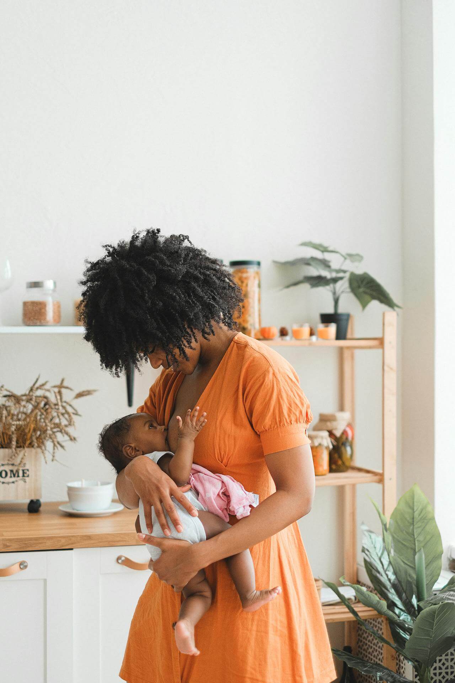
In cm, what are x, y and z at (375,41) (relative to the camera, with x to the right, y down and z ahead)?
(64, -129, 276)

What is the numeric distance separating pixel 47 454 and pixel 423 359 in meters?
1.55

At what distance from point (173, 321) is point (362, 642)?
77.5 inches

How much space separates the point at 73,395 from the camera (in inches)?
97.0

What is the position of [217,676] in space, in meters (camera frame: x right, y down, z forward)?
(-0.02, 0.63, 1.20)

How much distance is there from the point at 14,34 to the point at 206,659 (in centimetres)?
227

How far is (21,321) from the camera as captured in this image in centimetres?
243

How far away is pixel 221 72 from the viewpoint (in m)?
2.62

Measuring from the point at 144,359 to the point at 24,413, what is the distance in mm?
1062

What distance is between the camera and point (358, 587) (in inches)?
81.0

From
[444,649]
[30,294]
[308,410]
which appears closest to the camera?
[308,410]

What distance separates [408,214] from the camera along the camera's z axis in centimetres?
276

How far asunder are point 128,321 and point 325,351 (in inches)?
64.4

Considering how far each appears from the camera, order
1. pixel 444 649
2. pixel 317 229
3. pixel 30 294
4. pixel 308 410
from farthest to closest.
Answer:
1. pixel 317 229
2. pixel 30 294
3. pixel 444 649
4. pixel 308 410

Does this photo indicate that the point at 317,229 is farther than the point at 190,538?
Yes

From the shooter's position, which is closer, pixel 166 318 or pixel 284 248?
pixel 166 318

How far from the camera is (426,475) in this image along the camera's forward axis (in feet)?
8.52

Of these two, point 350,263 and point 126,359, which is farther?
point 350,263

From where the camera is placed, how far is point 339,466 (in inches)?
99.0

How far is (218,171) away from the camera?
8.56 feet

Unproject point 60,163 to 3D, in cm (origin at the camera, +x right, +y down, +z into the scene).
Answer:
(-64, -68, 246)

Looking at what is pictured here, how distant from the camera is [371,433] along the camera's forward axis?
2.77 meters

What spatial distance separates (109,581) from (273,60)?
2.11 meters
